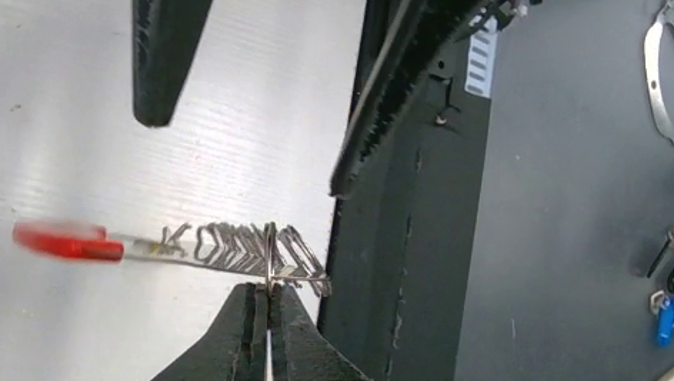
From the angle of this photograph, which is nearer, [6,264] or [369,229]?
[6,264]

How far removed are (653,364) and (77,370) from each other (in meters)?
0.55

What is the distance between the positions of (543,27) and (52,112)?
0.41m

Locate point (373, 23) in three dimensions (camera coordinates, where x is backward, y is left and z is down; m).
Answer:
(-0.461, -0.025, -0.121)

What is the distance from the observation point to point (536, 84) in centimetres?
55.4

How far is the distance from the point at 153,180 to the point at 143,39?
0.862 ft

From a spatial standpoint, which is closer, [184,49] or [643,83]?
[184,49]

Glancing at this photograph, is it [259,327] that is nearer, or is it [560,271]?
[259,327]

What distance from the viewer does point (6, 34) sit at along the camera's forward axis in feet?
1.07

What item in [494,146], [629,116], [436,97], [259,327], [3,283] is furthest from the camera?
[629,116]

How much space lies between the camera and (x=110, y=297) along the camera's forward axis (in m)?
0.35

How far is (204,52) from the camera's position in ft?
1.28

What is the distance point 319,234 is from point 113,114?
159mm

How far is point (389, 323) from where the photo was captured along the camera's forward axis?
46.2cm

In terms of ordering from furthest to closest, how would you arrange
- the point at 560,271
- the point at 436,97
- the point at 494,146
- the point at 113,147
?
the point at 560,271 > the point at 494,146 > the point at 436,97 > the point at 113,147

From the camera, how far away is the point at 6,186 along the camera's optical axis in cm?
32.4

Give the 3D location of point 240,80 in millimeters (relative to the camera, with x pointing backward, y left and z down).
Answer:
(-402, 63, -71)

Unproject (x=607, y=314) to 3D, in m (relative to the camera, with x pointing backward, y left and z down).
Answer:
(-0.600, -0.252, 0.117)

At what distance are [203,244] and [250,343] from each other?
0.960ft

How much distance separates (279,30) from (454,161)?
0.578 feet

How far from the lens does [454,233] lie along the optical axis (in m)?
0.50

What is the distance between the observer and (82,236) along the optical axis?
1.131ft

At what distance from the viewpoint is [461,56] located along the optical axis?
50.5cm
